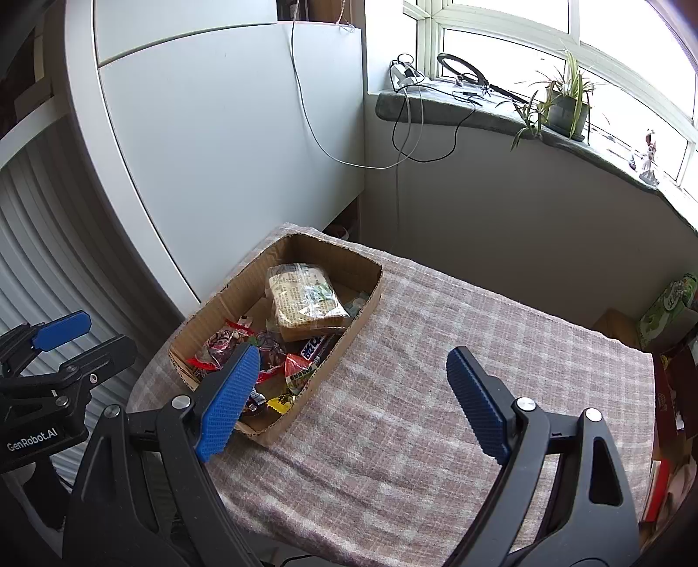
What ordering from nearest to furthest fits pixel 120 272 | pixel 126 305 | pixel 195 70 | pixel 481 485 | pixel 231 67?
pixel 481 485
pixel 195 70
pixel 231 67
pixel 120 272
pixel 126 305

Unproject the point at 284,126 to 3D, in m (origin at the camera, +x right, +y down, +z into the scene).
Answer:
(-0.124, -0.281, 0.439)

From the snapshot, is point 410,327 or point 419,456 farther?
point 410,327

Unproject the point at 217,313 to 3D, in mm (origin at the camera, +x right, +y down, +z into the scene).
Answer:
(-179, 51, 330)

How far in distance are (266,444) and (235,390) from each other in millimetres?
200

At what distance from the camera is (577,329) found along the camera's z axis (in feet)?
1.045

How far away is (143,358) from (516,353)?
68.7cm

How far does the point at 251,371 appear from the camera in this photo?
10.1cm

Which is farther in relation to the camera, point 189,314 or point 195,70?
point 189,314

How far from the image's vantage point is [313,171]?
57.6 centimetres

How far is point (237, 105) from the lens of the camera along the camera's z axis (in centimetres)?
33.0

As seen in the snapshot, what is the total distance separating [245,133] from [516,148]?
1.960 feet

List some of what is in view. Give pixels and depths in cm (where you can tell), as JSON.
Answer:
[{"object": "windowsill", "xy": [502, 114], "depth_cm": 50.0}, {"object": "green carton", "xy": [668, 305]}, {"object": "white cabinet", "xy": [227, 144], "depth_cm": 34.9}, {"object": "potted plant", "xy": [563, 105]}]

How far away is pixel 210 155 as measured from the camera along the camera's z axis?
1.081 feet

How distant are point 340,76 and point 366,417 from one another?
67.5 cm

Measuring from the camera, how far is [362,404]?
11.24 inches

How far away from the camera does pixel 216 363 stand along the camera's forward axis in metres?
0.279

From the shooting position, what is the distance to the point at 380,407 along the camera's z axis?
282mm
